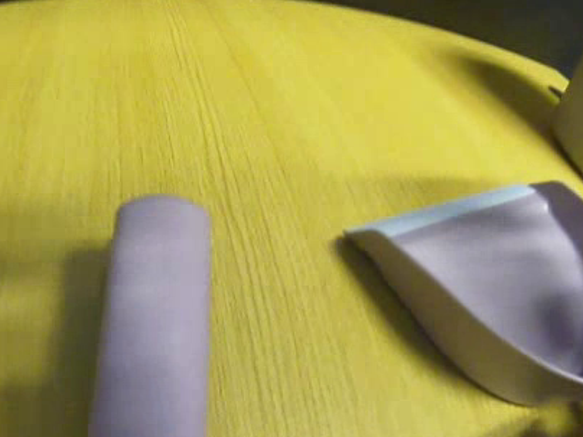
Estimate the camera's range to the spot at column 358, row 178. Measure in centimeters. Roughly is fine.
27 cm
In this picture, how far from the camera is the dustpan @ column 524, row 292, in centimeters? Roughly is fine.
25 cm
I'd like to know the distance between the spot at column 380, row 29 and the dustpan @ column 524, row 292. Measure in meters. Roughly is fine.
0.35 m
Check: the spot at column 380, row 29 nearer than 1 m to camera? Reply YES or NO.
YES
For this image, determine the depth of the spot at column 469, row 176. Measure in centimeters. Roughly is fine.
31 cm
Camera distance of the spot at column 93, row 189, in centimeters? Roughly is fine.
22 cm
